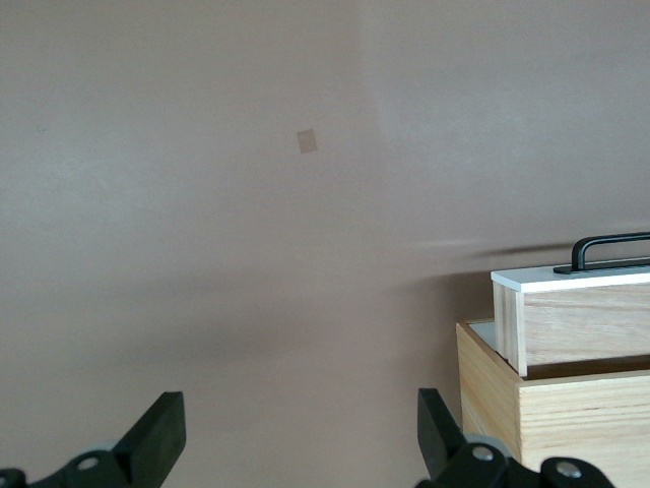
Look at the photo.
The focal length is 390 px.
As the crow flies, the surface at (268, 402) to the drawer located at (574, 315) is 17.0 in.
The drawer located at (574, 315) appears at a camera distance of 16.5 in.
The direct distance between the surface at (302, 106) and the surface at (101, 430) works out to 23.0 in.
Relative to the camera, the surface at (125, 405) sits at a depth of 23.9 in.
In the real scene, the surface at (442, 337) and the surface at (514, 154) are separated by 11.0 in, point to point.
The z-distance from the camera to the surface at (268, 402) is 23.7 in.
The distance from the camera to the surface at (536, 395) is 14.7 in.
